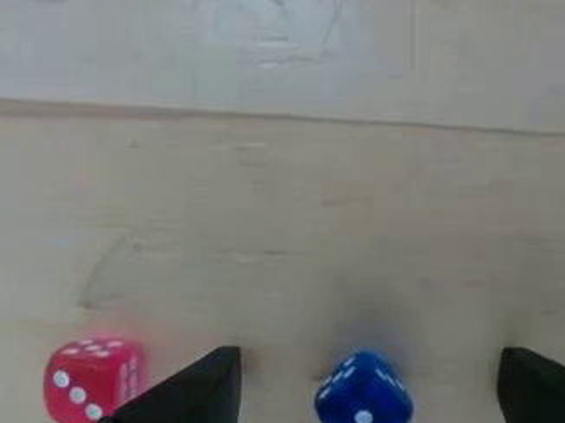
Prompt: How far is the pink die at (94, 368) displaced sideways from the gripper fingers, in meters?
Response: left: 0.052 meters

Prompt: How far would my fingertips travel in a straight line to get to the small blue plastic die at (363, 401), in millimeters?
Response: approx. 10 millimeters

